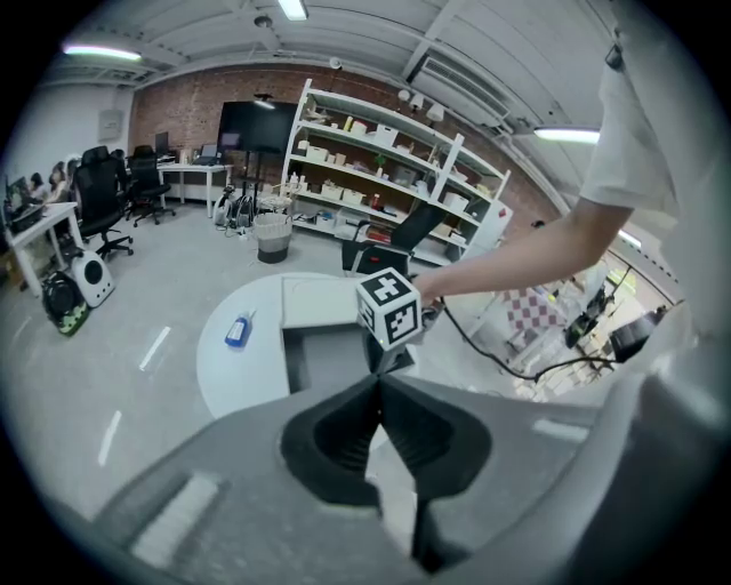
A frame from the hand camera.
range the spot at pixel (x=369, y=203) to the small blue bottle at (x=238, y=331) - 2.485 m.
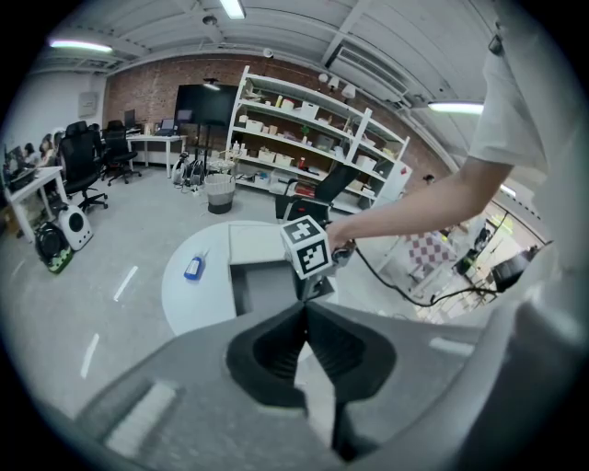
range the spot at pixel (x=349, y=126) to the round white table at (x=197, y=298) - 2.933 m.
